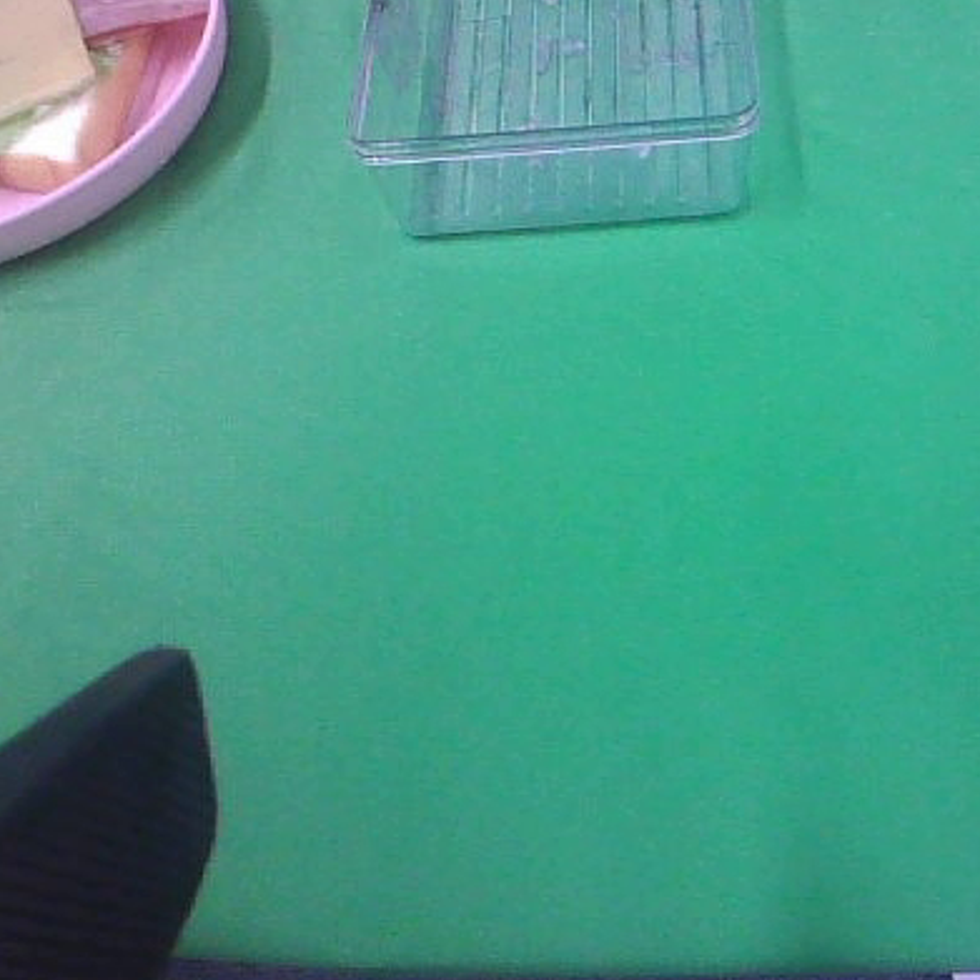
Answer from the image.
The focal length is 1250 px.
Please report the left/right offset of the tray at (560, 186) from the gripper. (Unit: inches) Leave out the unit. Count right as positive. -1.1
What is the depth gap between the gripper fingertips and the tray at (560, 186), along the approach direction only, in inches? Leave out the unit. 12.5
